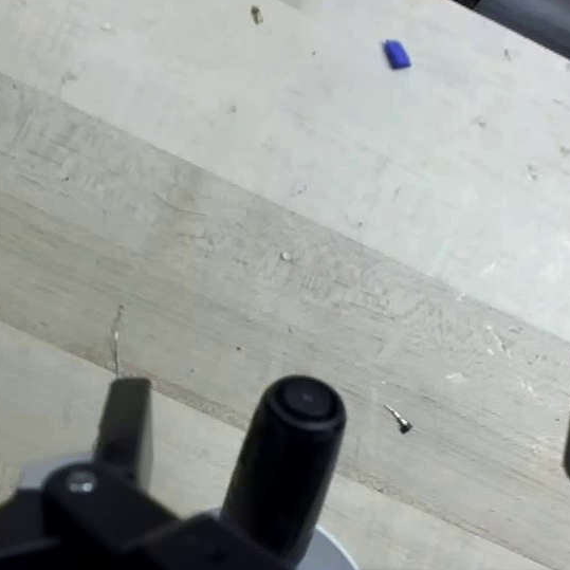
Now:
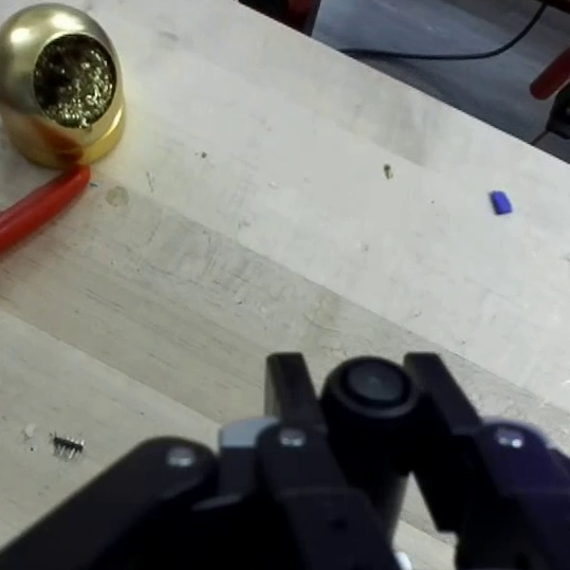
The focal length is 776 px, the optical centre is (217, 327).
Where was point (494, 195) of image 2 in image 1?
[388, 45]
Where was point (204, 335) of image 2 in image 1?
[17, 223]
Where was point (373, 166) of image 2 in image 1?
[238, 8]
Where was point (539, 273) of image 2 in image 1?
[447, 139]
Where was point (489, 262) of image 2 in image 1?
[386, 127]
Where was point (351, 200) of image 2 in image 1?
[210, 49]
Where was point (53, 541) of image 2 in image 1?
on the gripper
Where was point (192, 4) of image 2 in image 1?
out of view
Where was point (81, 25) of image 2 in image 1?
out of view
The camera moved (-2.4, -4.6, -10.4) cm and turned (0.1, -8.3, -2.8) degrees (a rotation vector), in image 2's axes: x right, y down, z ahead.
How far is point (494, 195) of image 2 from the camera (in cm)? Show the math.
Same point in image 1: (388, 45)
Lens distortion: small
Without the rotation = (388, 45) rotated by (-0.1, 8.3, 2.8) degrees = (525, 46)
Shift in y = 46 - 195 = -149 px
Pixels from centre = 46 - 327 = -281 px
Depth = (focal length * move down - pixels from centre * move ahead) / shift = (776 * (-4.6) - (-281) * (-10.4)) / (-149) = (-3569.6 - 2922.4) / (-149) = -6492 / (-149) = 43.6 cm
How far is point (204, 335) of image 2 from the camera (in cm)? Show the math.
Same point in image 1: (17, 223)
Lens distortion: small
Without the rotation = (17, 223) rotated by (-0.1, 8.3, 2.8) degrees = (138, 220)
Shift in y = 220 - 335 = -115 px
Pixels from centre = 220 - 327 = -107 px
Depth = (focal length * move down - pixels from centre * move ahead) / shift = (776 * (-4.6) - (-107) * (-10.4)) / (-115) = (-3569.6 - 1112.8) / (-115) = -4682.4 / (-115) = 40.7 cm
